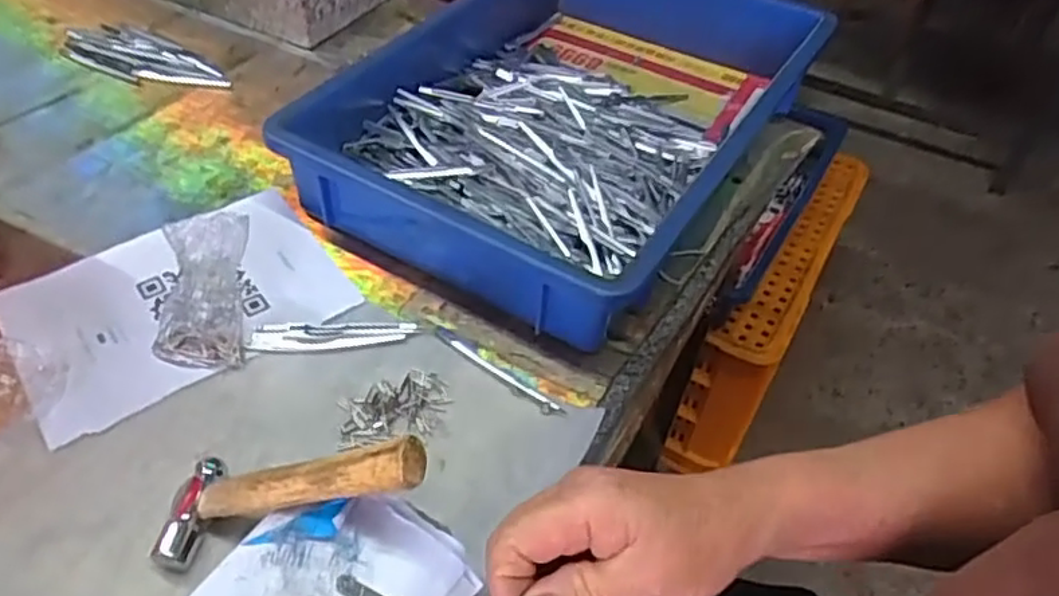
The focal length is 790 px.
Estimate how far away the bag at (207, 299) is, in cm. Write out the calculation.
Edges: (206, 212), (199, 368)
True size ≈ 10.0 cm
Size in the image = √((206 − 199)² + (368 − 212)²) = 156 px
Depth = focal length × true size / size in the image = 790 × 10.0 / 156 = 50.6 cm
